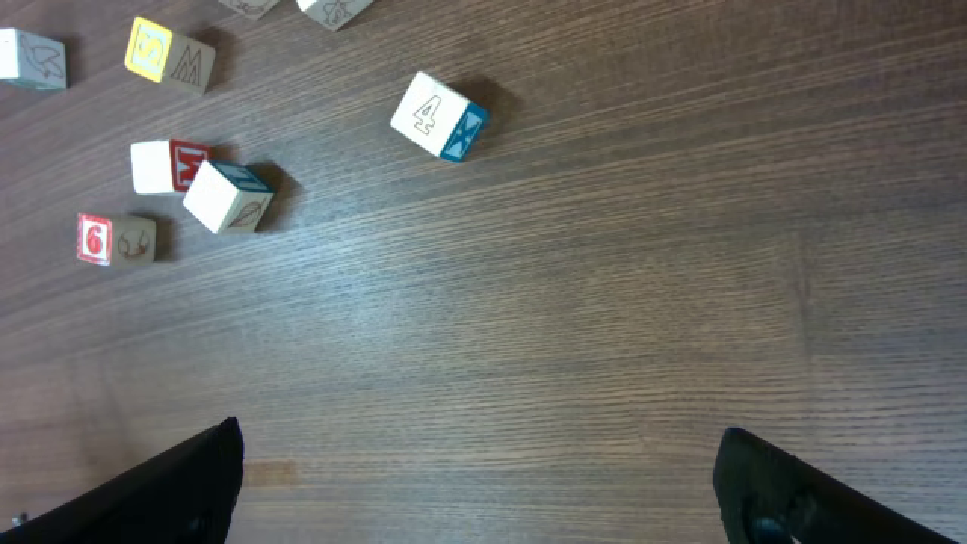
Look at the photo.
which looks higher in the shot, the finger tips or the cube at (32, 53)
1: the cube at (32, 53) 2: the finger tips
1
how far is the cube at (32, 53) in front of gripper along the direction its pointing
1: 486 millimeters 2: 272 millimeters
2
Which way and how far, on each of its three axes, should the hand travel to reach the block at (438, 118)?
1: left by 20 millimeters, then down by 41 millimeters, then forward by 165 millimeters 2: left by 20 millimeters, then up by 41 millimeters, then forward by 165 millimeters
2
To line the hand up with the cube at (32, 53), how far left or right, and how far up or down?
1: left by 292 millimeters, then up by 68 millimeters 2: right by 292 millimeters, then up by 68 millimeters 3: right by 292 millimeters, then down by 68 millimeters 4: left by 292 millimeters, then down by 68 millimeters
1
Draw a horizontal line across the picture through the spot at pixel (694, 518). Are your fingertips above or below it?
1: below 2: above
2
